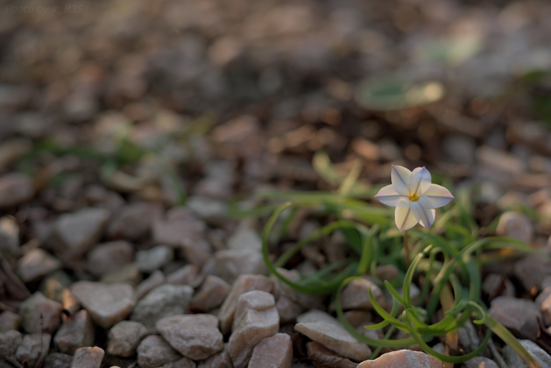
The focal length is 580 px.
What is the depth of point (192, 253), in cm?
34.5
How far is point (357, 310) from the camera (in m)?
0.305
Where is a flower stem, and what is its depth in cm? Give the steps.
Location: (407, 249)
Edge pixels: (405, 231), (408, 267)
Apparent size = sqrt((408 - 405)**2 + (267 - 231)**2) = 36 px
Physical size ~ 1.8 cm
Depth = focal length * physical size / apparent size = 580 * 1.8 / 36 = 29.0 cm
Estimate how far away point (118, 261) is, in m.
0.350
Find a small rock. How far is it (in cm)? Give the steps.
Location: (331, 335)
Edge pixels: (299, 316), (368, 356)
Apparent size = sqrt((368 - 299)**2 + (356 - 316)**2) = 80 px
Physical size ~ 3.9 cm
Depth = focal length * physical size / apparent size = 580 * 3.9 / 80 = 28.3 cm
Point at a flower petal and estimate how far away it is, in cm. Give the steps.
Location: (391, 197)
Edge pixels: (379, 192), (408, 203)
Apparent size = sqrt((408 - 379)**2 + (203 - 192)**2) = 31 px
Physical size ~ 1.4 cm
Depth = focal length * physical size / apparent size = 580 * 1.4 / 31 = 26.2 cm
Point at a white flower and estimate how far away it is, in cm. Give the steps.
Location: (413, 197)
Edge pixels: (387, 185), (440, 206)
Apparent size = sqrt((440 - 387)**2 + (206 - 185)**2) = 57 px
Physical size ~ 2.6 cm
Depth = focal length * physical size / apparent size = 580 * 2.6 / 57 = 26.5 cm
